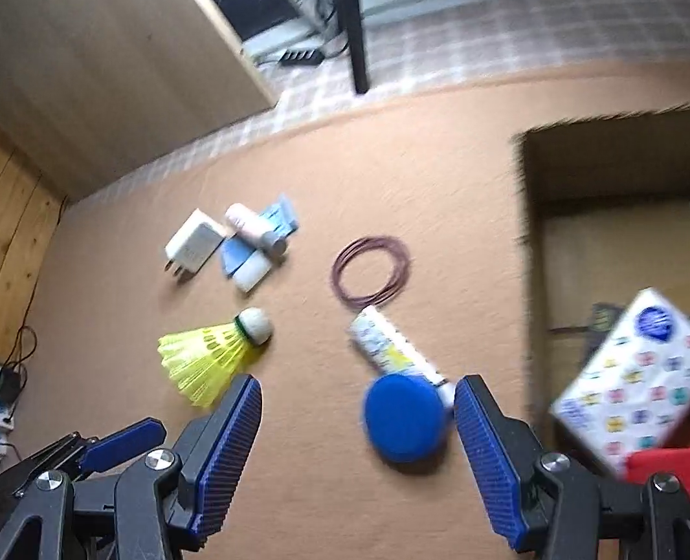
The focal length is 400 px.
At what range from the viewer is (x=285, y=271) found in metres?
0.299

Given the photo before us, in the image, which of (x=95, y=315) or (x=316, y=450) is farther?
(x=95, y=315)

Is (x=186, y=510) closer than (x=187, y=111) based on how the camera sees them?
Yes

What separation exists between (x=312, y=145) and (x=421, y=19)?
0.193 meters

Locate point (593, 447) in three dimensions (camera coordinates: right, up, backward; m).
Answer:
(0.101, -0.069, -0.130)

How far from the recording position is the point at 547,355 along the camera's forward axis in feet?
0.588

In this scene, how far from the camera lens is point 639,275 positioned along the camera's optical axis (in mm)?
169

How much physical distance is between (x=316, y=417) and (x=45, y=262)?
2.441 feet

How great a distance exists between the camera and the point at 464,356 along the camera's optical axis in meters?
0.210

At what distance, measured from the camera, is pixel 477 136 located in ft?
0.854

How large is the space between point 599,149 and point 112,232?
0.574 meters

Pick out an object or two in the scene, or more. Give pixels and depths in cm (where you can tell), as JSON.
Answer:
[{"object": "patterned tissue pack", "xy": [639, 386], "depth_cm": 12.8}, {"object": "open corrugated cardboard box", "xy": [533, 283]}, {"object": "round blue cap", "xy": [406, 423], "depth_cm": 19.5}]

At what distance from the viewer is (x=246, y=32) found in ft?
1.508

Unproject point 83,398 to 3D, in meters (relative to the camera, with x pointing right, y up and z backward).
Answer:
(-0.319, -0.145, -0.395)

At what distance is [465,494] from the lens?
18.2 cm

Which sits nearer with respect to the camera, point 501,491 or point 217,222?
point 501,491

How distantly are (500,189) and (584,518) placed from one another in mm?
215

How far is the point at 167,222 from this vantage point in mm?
422
